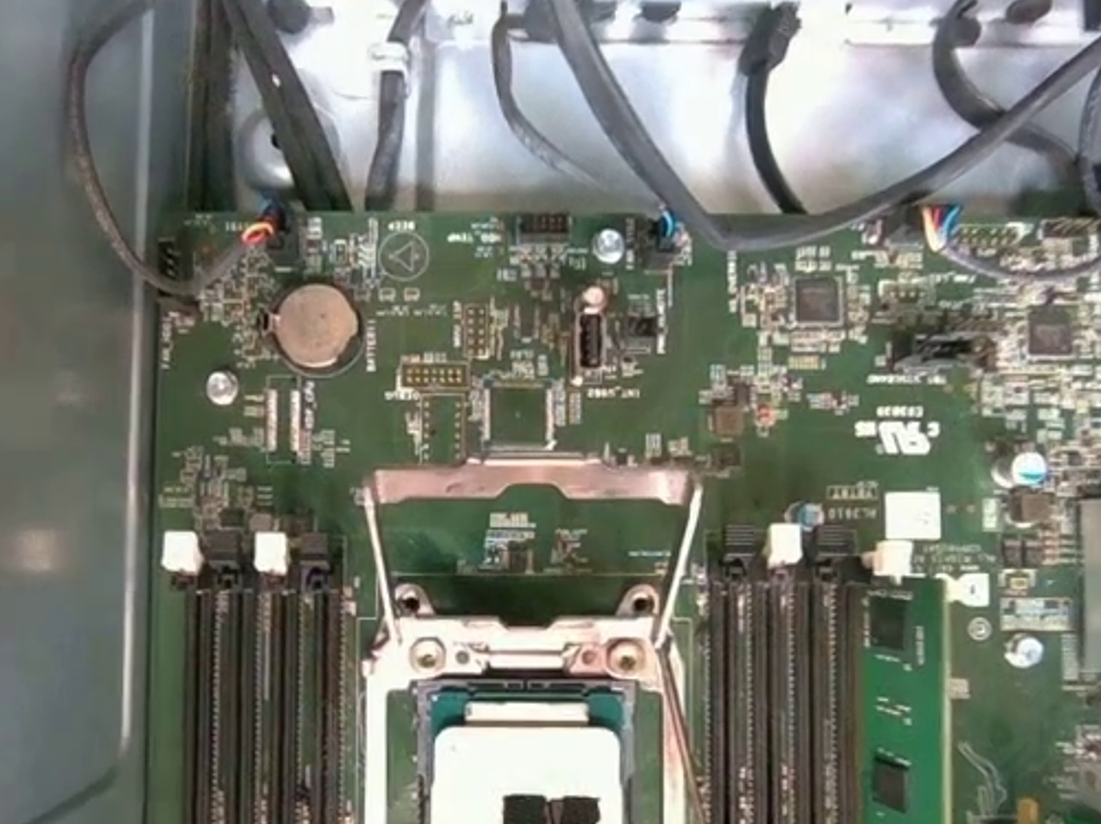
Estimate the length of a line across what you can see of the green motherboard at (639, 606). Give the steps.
True size ≈ 22.6 cm
Endpoints: (155, 595), (1087, 617)
Size in pixels = √((1087 − 155)² + (617 − 595)²) = 932 px
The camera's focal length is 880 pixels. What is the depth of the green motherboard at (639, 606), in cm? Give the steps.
Depth = focal length × true size ÷ size in pixels = 880 × 22.6 ÷ 932 = 21.3 cm
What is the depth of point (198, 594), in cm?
20.5
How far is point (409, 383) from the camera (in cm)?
21.3
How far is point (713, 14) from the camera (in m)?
0.227
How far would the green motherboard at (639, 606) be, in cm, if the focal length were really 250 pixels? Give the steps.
Depth = focal length × true size ÷ size in pixels = 250 × 22.6 ÷ 932 = 6.1 cm
